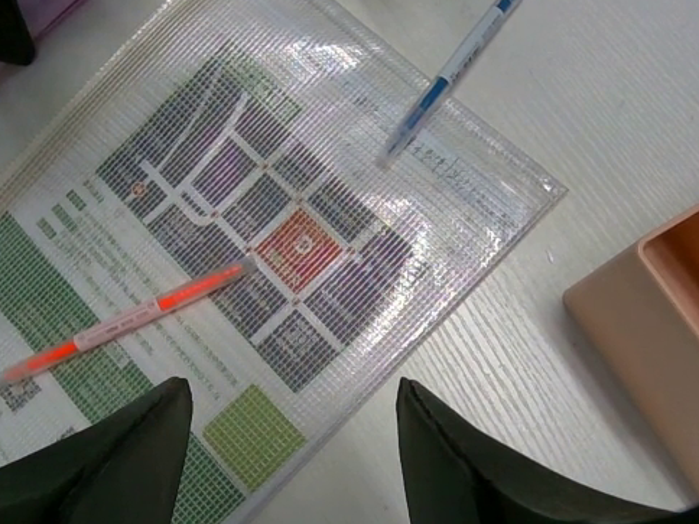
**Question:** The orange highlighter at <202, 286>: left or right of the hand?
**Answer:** left

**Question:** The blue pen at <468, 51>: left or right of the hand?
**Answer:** right

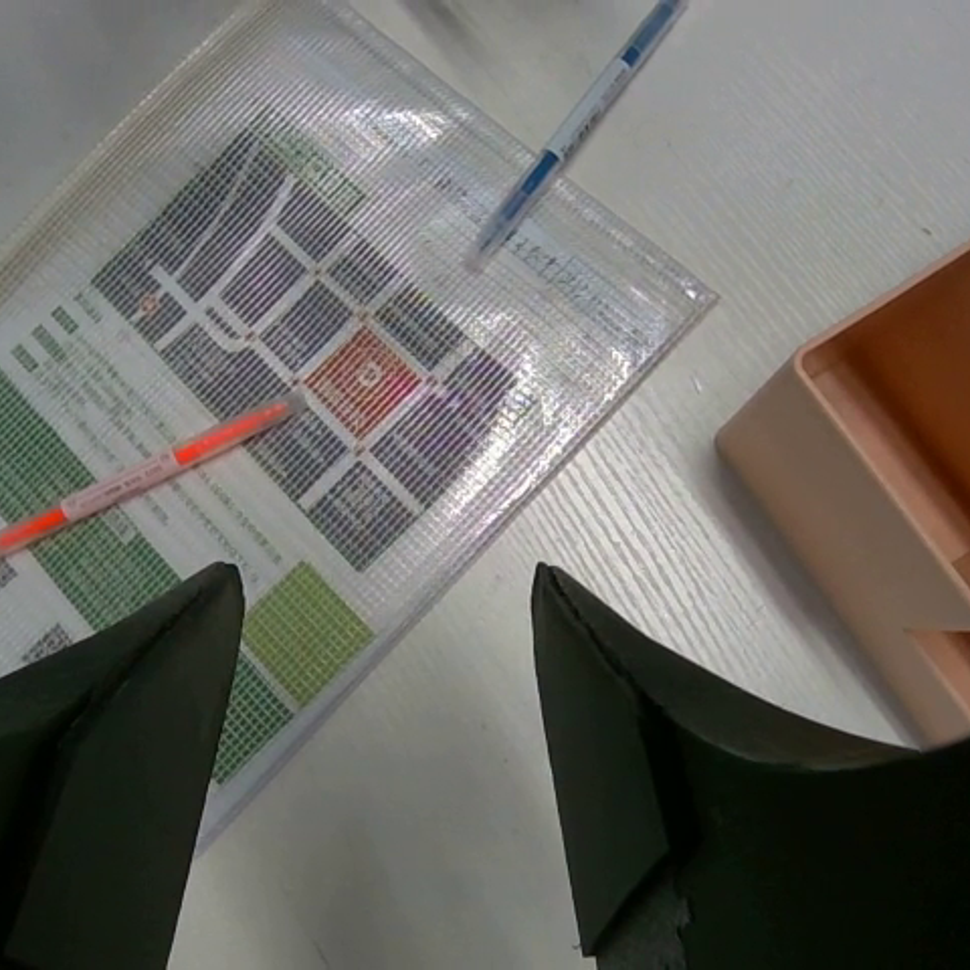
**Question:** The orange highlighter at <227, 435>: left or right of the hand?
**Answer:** left

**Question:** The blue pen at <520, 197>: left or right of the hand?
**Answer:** right

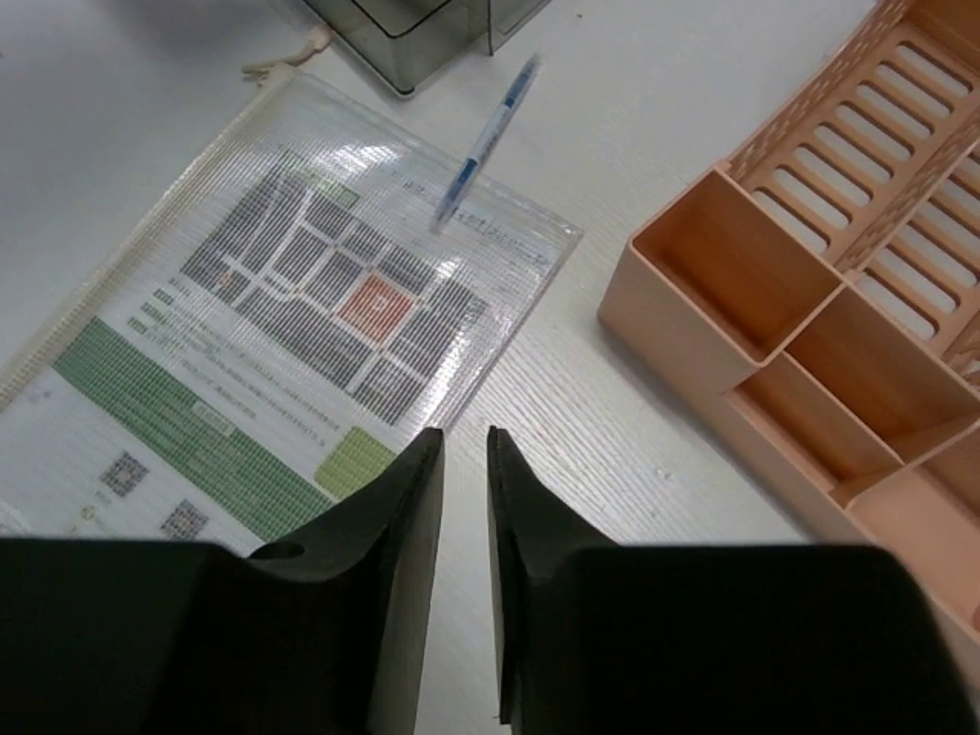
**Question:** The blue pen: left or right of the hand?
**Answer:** right

